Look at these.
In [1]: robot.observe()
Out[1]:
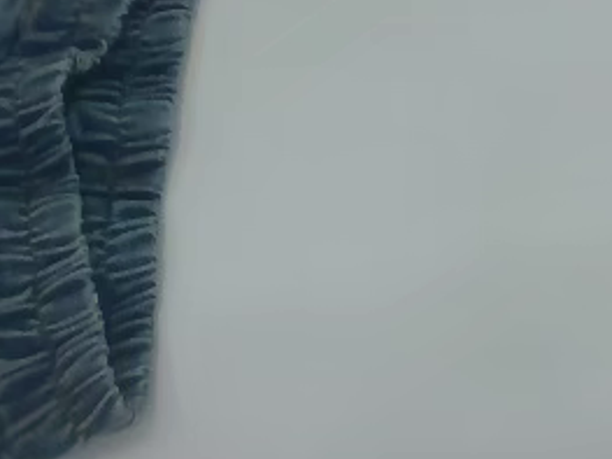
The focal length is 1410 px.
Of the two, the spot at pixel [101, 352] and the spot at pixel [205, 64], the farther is the spot at pixel [205, 64].
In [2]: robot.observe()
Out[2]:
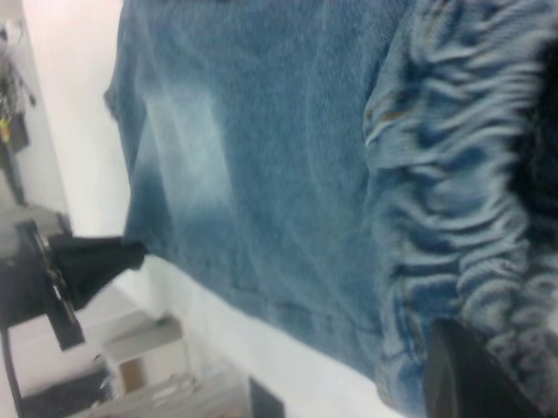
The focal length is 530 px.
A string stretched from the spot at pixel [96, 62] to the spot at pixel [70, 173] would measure 27.7 cm.
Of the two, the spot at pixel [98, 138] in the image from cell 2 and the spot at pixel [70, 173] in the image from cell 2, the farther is the spot at pixel [70, 173] in the image from cell 2.
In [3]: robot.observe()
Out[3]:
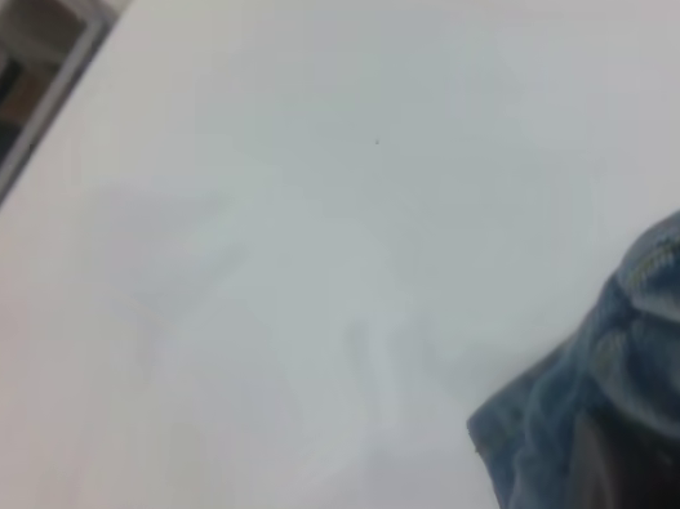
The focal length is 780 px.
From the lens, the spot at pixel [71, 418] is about 53.4 cm away.
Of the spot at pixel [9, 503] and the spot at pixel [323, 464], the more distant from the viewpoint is the spot at pixel [9, 503].
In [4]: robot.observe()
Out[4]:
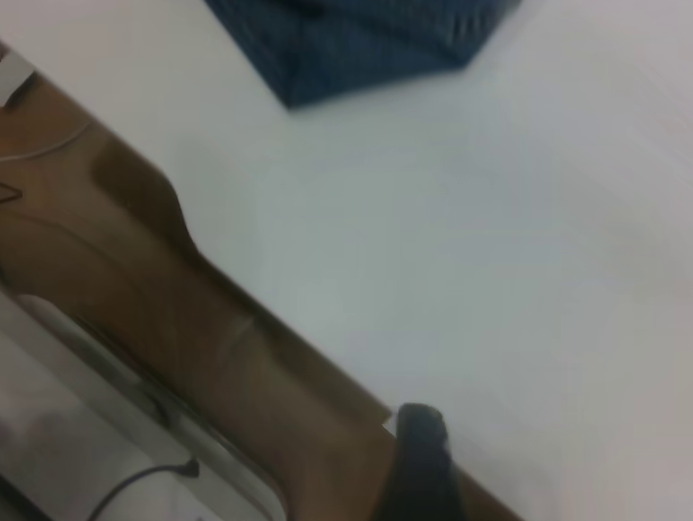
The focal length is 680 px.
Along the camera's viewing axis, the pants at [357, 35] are 44.3 cm out.
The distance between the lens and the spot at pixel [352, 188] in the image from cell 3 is 46.0 cm.
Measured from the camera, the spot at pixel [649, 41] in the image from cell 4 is 45.4 cm away.
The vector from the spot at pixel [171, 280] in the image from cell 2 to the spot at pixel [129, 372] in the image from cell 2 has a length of 310.4 cm.
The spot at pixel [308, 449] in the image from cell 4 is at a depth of 120.4 cm.
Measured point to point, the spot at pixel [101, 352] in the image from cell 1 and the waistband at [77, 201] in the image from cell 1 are 6.2 cm apart.
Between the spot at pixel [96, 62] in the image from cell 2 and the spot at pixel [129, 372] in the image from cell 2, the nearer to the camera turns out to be the spot at pixel [96, 62] in the image from cell 2.
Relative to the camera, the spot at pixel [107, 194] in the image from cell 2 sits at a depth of 60.1 cm.
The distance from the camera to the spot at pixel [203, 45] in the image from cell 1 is 54.0 cm.
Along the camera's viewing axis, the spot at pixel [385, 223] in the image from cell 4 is 42.7 cm out.
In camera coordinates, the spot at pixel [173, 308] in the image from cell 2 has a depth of 49.3 cm.
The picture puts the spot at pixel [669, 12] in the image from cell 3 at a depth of 37.4 cm.
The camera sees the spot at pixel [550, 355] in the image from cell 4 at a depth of 41.6 cm.
